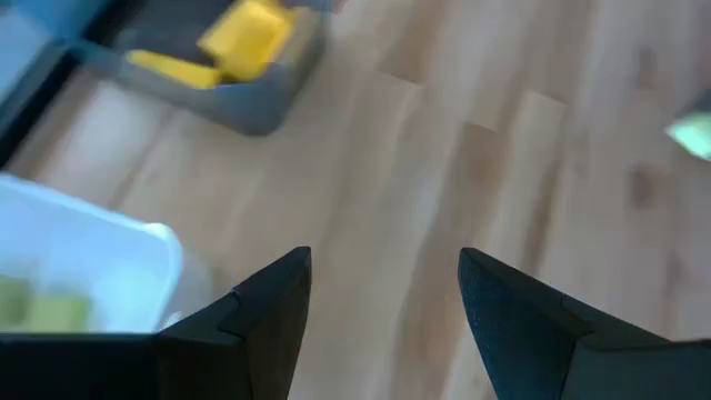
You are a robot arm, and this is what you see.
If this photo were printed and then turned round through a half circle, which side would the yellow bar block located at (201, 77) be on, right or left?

right

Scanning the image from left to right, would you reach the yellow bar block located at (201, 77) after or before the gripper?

before

